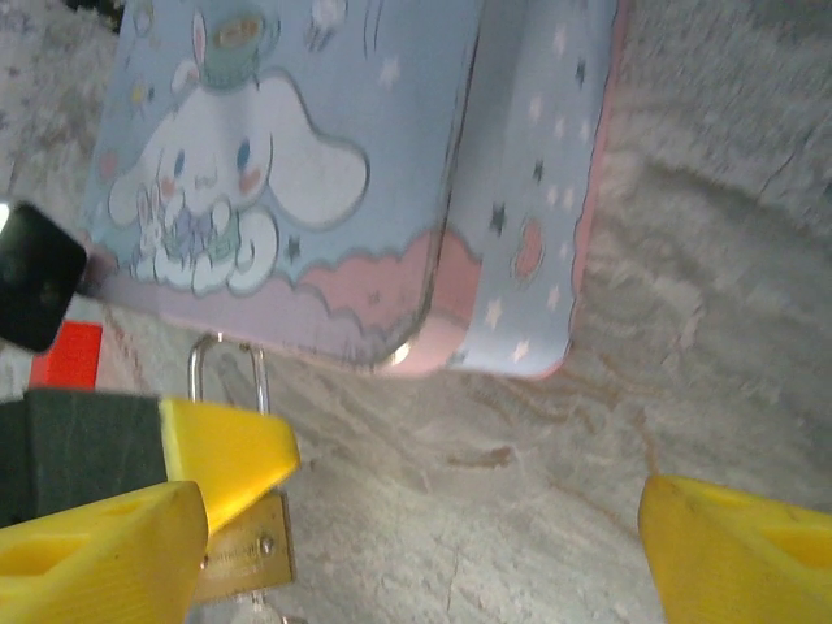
- Which way, right or left in the image, would the thin silver shackle at column 228, row 371 be shoved if the small red block at column 65, row 355 were pushed straight into it?
- Right
- In which direction, right or left, would the thin silver shackle at column 228, row 371 travel across the frame if it were brought toward the middle?
- Right
- Reading the picture downward from its upper edge, which comes last, the small red block at column 65, row 355 or the padlock at column 241, row 553?
- The padlock
- To carry the small red block at column 65, row 355 over to the padlock at column 241, row 553, should the arm head toward the left side of the frame?
- No
- In a depth map coloured red for near and blue for far, would the padlock at column 241, row 553 be redder than the small red block at column 65, row 355?
- Yes
